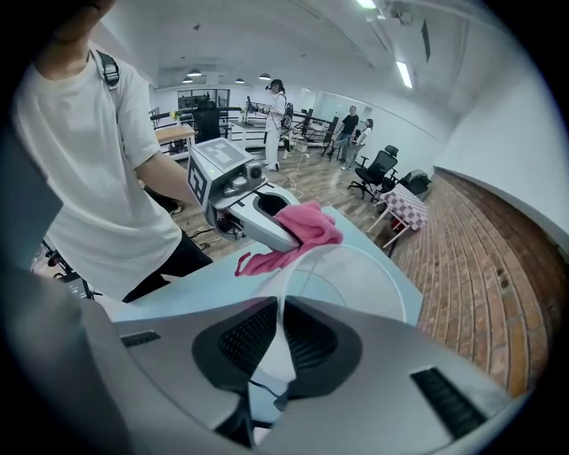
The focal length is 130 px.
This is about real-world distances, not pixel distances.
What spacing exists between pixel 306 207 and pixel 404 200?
6.031 ft

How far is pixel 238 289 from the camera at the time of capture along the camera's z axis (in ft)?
1.372

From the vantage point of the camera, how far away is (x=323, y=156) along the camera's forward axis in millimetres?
3716

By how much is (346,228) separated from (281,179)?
189.8 cm

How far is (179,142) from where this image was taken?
225.0 cm

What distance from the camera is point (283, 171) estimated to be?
2598 mm

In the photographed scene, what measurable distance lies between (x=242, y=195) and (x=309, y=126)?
166.66 inches

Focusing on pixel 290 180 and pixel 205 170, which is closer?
pixel 205 170

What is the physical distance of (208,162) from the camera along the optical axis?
13.9 centimetres

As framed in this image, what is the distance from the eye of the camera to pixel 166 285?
0.353 metres

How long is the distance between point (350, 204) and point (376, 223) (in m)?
0.671

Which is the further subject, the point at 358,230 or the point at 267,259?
the point at 358,230

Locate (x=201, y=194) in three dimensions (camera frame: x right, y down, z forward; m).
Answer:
(-0.107, -0.041, 0.157)

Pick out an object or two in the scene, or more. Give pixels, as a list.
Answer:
- thin shade wall [356, 272]

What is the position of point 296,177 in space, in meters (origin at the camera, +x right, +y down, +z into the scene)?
(0.262, -0.956, 2.536)

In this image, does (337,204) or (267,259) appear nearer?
(267,259)

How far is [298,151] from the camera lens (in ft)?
11.713

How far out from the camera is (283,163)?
2.848 metres
